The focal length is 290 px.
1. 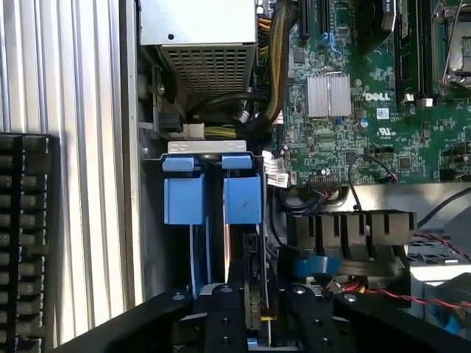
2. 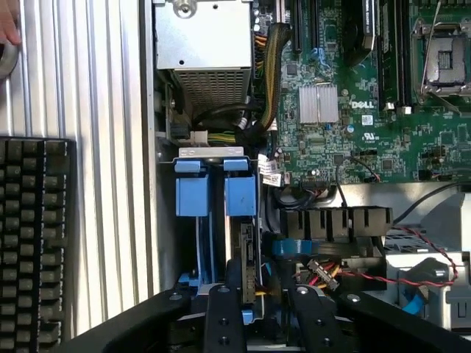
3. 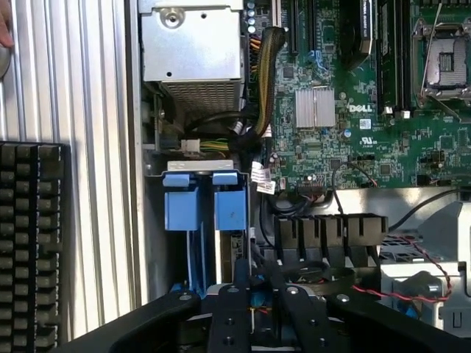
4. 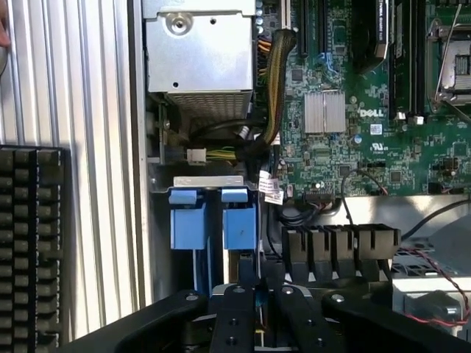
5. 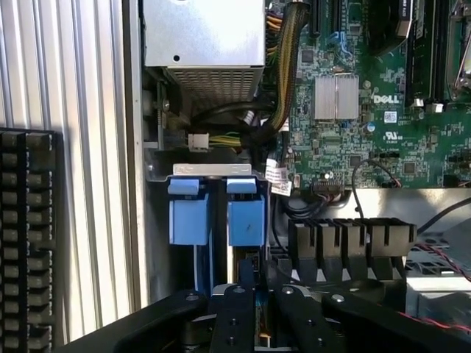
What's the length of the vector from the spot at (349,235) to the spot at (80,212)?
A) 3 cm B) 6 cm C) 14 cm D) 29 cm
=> D) 29 cm
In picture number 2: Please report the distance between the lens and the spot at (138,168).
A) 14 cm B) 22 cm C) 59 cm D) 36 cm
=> D) 36 cm
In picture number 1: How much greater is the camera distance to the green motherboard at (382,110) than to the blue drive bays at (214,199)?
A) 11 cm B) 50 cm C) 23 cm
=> A) 11 cm
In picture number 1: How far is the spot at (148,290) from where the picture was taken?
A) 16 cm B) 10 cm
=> A) 16 cm
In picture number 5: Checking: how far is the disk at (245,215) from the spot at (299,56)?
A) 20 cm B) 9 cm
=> A) 20 cm
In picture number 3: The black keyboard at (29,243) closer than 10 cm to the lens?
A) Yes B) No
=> B) No
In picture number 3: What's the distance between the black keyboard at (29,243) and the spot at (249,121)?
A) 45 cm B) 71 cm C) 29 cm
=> C) 29 cm
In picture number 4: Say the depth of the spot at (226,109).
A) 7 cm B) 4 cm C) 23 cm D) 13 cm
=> C) 23 cm
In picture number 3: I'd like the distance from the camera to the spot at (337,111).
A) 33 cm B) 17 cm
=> A) 33 cm
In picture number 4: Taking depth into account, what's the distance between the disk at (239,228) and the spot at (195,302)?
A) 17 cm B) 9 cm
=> B) 9 cm
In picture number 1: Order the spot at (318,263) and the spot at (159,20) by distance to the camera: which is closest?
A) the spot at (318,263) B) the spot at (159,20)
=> B) the spot at (159,20)
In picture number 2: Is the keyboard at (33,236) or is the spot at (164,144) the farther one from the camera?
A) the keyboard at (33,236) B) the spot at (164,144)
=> A) the keyboard at (33,236)
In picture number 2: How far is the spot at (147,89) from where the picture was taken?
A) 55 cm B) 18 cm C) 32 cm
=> B) 18 cm
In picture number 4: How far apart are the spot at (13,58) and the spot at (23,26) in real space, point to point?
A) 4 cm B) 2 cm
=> A) 4 cm
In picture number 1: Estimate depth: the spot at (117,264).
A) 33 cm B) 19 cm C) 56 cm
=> A) 33 cm
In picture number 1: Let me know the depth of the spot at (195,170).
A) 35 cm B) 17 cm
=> B) 17 cm
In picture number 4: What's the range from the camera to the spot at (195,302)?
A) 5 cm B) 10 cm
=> B) 10 cm
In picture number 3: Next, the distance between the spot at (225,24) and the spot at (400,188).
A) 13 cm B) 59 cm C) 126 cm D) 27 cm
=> D) 27 cm
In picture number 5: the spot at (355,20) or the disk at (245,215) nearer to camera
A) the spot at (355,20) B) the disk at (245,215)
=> B) the disk at (245,215)
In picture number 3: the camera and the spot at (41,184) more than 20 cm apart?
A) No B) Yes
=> B) Yes
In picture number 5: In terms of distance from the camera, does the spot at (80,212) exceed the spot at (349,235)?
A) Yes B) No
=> A) Yes
